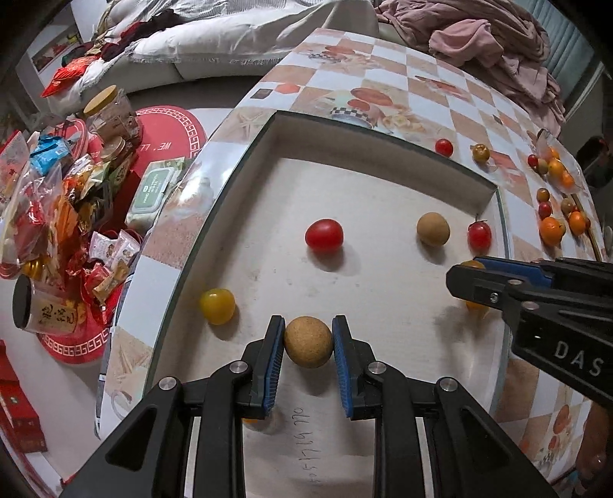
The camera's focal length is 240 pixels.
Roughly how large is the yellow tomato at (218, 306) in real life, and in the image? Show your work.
Physical size ≈ 2.2 cm
Endpoints: (210, 289), (227, 323)
Size in pixels = √((227 - 210)² + (323 - 289)²) = 38 px
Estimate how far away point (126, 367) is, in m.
0.13
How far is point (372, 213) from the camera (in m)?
0.17
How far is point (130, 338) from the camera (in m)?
0.14
